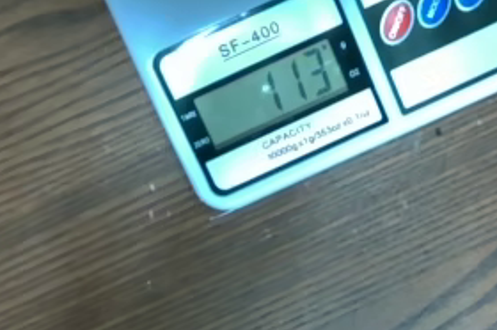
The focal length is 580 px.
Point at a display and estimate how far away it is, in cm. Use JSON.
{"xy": [276, 91], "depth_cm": 20.5}
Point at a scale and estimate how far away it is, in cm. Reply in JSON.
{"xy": [318, 36], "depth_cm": 20.3}
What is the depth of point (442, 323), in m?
0.228
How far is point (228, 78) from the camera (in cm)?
20.4
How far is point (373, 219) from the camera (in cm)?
22.5
